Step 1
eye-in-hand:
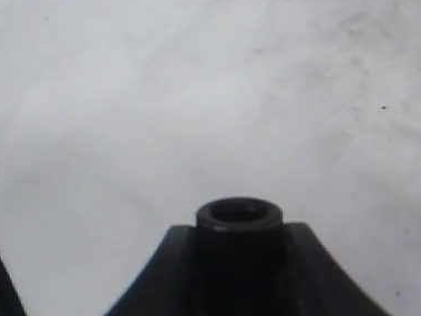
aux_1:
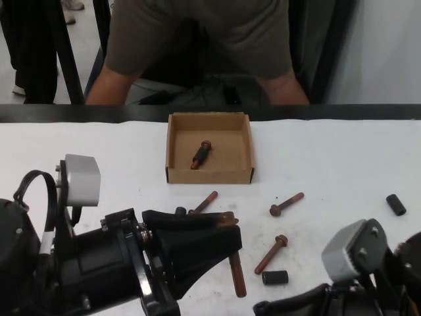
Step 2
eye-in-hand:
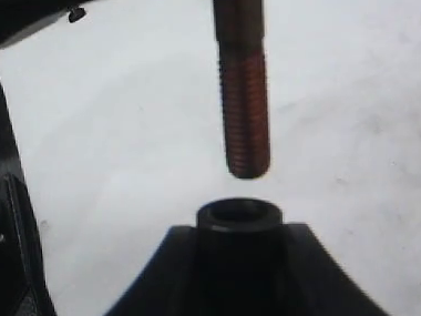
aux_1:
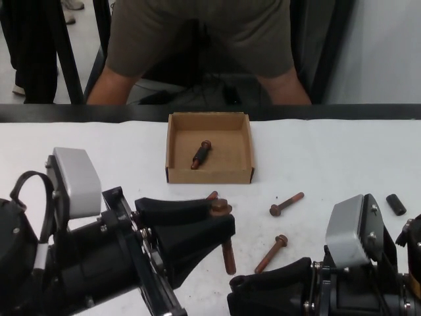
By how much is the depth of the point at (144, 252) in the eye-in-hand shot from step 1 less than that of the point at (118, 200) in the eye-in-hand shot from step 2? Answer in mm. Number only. 119
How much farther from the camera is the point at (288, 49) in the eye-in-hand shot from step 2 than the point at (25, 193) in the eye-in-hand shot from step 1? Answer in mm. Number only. 92
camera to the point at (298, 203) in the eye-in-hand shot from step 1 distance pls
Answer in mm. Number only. 261
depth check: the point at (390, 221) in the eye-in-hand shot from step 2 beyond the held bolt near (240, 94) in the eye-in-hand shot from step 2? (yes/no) yes
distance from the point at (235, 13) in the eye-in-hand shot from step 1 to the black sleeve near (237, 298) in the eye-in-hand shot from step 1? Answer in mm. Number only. 263
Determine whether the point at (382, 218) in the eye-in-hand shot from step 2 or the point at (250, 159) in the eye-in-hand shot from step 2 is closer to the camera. point at (250, 159) in the eye-in-hand shot from step 2
